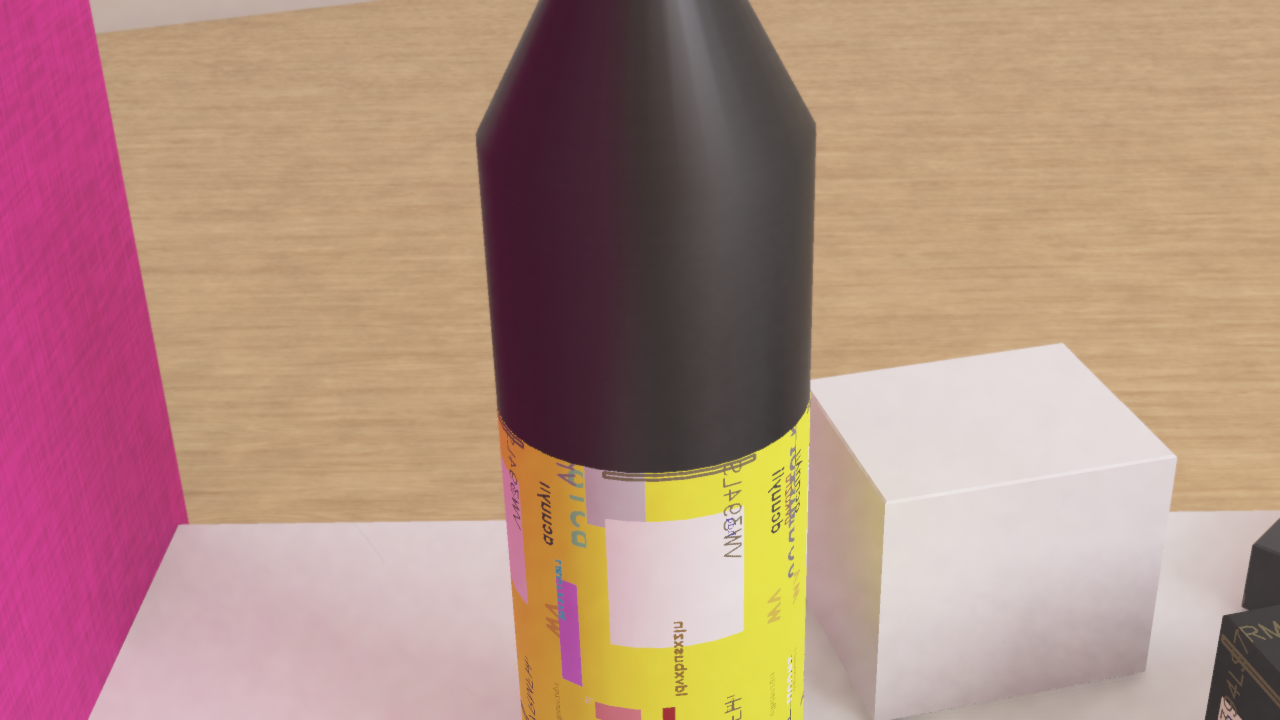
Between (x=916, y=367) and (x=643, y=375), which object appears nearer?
(x=643, y=375)

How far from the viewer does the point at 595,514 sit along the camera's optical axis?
437 mm

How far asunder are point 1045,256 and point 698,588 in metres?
1.95

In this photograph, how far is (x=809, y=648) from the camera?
60.8cm

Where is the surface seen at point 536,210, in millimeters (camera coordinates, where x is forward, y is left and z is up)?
(402, 25, 36)

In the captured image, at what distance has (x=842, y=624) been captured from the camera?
59.0 cm

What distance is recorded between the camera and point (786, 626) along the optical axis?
47.5cm

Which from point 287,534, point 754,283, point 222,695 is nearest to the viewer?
point 754,283

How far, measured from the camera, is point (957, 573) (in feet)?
1.80

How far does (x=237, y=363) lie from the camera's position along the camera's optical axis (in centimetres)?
209.3

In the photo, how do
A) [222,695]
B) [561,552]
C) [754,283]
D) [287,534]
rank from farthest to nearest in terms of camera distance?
[287,534], [222,695], [561,552], [754,283]

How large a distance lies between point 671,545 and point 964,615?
0.16m

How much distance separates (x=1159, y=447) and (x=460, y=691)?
25.6 cm

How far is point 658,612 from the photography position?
0.45 metres

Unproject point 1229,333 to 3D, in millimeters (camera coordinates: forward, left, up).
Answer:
(2088, -742, 33)

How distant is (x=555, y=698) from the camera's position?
47.9 centimetres

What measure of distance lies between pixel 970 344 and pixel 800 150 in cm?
171.4

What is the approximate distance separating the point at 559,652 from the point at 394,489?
1381 mm

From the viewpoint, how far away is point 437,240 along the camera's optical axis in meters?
2.41

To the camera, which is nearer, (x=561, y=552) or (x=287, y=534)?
(x=561, y=552)

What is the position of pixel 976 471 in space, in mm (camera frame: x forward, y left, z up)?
(541, -110, -36)

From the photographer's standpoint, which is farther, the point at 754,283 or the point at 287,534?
the point at 287,534

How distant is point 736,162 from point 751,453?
0.08 m
